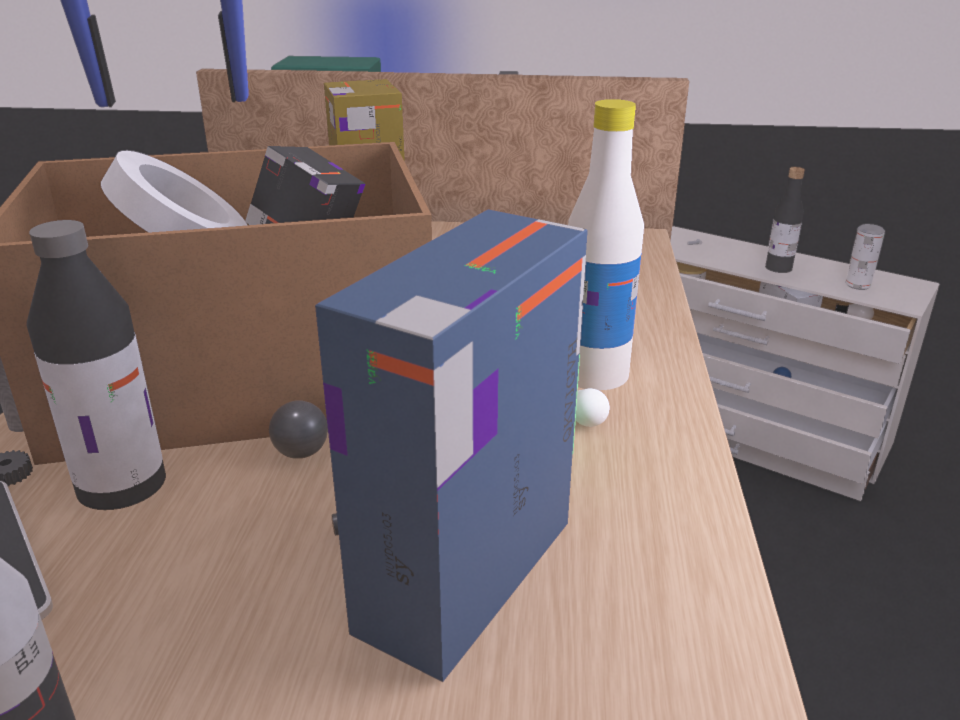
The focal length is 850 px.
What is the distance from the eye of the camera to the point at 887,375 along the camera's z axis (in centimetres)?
180.2

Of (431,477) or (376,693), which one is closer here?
(431,477)

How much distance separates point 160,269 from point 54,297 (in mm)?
78

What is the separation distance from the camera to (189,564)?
0.53 m

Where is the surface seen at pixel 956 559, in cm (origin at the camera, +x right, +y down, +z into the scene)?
(96.6, 40.4, 171.4)

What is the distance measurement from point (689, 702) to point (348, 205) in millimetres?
419

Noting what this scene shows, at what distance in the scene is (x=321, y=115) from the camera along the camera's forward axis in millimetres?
1055

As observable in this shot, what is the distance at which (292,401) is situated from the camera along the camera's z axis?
62.2 cm

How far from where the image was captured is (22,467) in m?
0.60

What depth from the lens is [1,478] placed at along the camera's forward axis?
596mm

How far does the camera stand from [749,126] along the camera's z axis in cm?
483.5

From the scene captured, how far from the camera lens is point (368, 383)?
38.2 centimetres

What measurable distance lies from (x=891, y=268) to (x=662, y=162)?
7.695ft

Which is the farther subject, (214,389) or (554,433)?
(214,389)

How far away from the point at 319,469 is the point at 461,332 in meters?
0.29

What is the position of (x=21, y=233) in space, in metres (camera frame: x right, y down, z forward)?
(-0.342, -0.094, 0.631)
